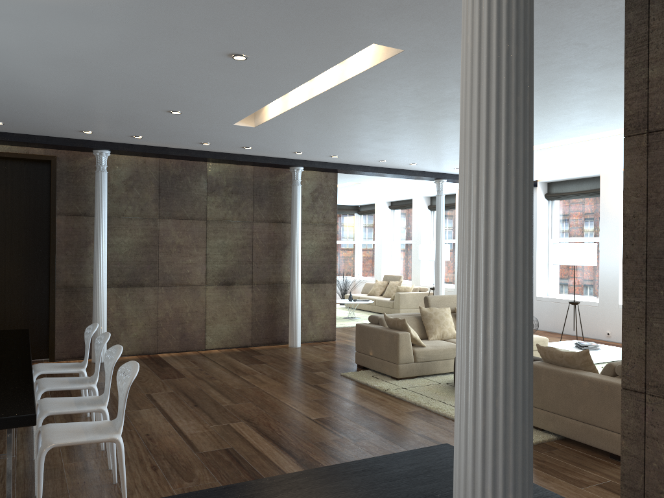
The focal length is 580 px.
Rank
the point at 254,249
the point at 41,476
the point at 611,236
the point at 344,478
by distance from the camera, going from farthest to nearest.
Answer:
the point at 611,236
the point at 254,249
the point at 41,476
the point at 344,478

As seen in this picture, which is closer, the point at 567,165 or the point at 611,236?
the point at 567,165

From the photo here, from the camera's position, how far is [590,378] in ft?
14.9

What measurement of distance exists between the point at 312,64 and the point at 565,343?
631 cm

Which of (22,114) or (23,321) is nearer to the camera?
(22,114)

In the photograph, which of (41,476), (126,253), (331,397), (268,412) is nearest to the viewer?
(41,476)

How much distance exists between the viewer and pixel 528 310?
1.26 meters

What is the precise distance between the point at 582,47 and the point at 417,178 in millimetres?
6537

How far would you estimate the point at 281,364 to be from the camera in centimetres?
786

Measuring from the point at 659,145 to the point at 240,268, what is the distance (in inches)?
294

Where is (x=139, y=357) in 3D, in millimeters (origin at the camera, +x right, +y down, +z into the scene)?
(-2761, 1555, 8231)

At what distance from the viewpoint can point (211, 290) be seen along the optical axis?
8.89 metres

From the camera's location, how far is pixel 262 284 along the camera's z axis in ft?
30.5

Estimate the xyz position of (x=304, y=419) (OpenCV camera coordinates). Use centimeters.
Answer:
(-25, 157, 529)

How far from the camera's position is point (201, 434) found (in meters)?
4.84

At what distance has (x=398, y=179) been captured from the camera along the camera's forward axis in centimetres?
1159

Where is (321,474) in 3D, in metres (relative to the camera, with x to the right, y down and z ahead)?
(-0.03, 0.63, 1.61)

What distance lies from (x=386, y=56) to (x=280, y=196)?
17.4ft

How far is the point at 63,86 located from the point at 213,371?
3.83m

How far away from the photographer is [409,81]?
191 inches

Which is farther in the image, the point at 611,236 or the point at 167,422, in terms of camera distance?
the point at 611,236

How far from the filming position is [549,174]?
10.5 metres

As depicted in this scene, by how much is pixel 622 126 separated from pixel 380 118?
9.02 feet
